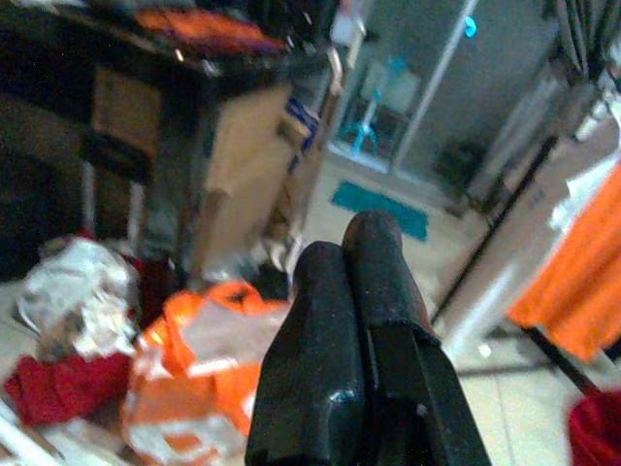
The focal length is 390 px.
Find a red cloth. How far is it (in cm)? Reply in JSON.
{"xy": [68, 388], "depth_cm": 72.5}
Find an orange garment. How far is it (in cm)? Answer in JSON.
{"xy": [572, 300], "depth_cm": 121.6}
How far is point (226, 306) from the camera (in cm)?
73.3
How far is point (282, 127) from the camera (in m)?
1.266
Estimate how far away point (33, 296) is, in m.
0.813
